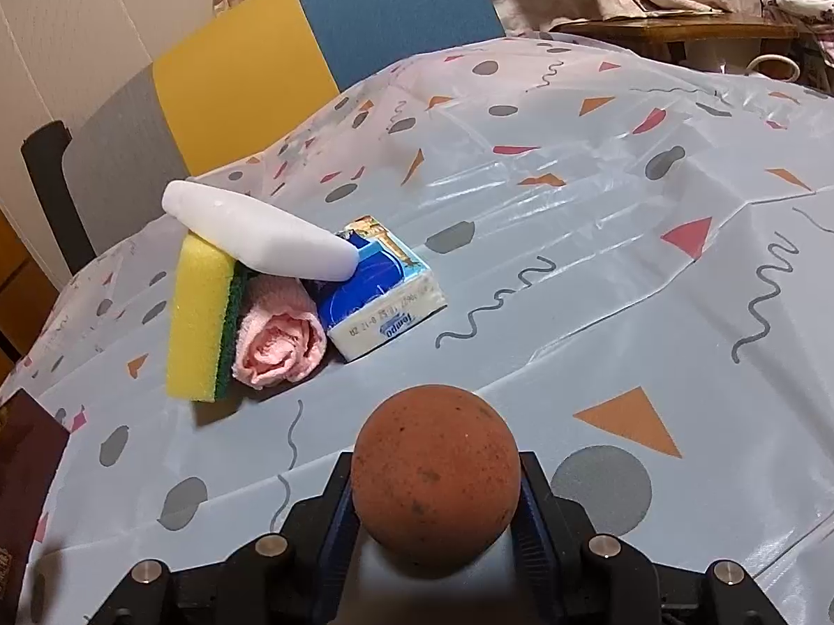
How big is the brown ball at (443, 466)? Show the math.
Actual size: about 4.1 cm
Endpoints: (373, 539), (496, 412)
Size in the image = sqrt((496 - 373)^2 + (539 - 412)^2) = 177 px
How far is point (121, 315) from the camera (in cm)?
37.0
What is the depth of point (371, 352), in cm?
18.9
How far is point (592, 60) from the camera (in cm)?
36.1
